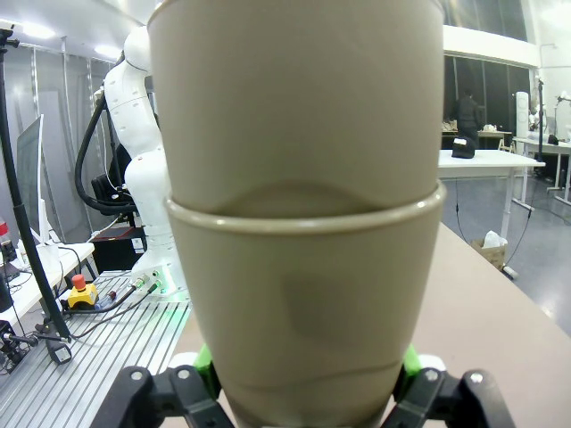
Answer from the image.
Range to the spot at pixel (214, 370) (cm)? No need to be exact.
Depth: 10cm.
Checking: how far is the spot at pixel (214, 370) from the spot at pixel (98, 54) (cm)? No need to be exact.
Estimated: 500cm.
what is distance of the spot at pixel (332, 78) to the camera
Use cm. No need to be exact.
Depth: 5cm.
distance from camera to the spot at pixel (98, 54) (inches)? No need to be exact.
Close to 139in.
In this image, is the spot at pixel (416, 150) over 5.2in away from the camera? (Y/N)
N.
